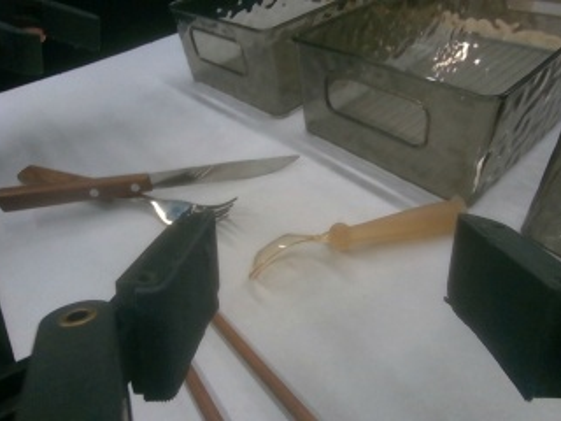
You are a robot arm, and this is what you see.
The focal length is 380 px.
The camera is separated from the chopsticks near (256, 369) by 0.18 m.
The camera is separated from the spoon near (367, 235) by 0.21 m.
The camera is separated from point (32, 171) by 0.31 m.
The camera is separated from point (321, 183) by 0.27 m.
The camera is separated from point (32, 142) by 0.36 m.
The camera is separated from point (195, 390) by 0.17 m.
